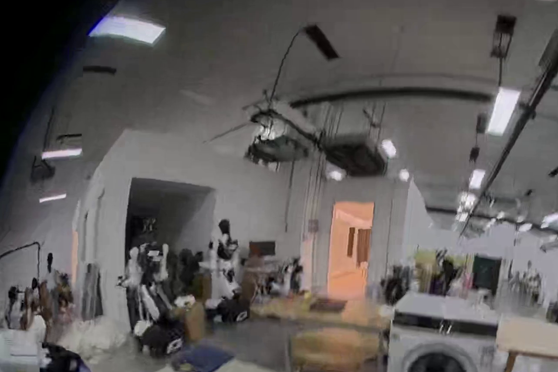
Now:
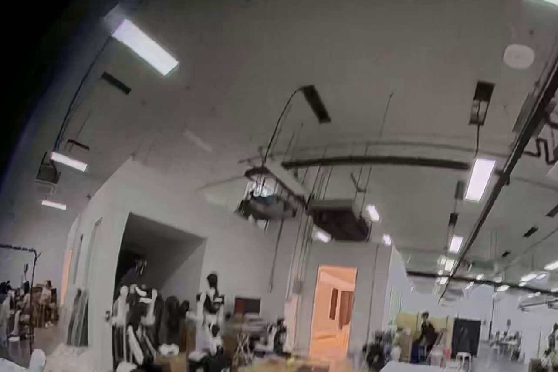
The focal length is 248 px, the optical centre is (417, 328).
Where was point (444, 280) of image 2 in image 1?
[464, 217]
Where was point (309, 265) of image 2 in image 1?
[324, 203]
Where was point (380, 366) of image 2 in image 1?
[399, 297]
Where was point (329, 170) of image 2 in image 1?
[341, 106]
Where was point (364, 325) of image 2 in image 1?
[382, 259]
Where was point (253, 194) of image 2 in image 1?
[261, 138]
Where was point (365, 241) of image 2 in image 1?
[382, 176]
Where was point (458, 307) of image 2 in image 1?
[478, 244]
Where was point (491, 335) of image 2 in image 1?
[511, 275]
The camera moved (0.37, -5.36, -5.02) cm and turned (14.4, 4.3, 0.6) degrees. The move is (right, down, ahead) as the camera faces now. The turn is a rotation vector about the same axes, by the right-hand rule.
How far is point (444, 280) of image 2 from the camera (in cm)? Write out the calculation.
In image 1: (464, 217)
Lens distortion: too large to triangulate
Estimated depth ≈ 881.3 cm
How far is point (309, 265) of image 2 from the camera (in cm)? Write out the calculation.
In image 1: (324, 203)
Lens distortion: too large to triangulate
Estimated depth ≈ 630.2 cm
